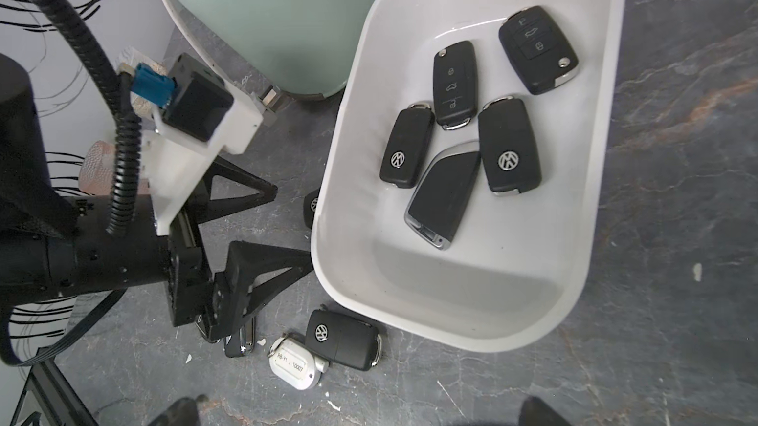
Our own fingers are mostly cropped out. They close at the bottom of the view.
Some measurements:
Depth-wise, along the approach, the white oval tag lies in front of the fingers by 0.131 metres.
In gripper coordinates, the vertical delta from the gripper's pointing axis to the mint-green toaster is 0.113 metres up.
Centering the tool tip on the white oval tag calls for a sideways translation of 0.054 metres to the left.
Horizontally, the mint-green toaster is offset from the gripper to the left.
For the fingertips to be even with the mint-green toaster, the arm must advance 0.227 metres.
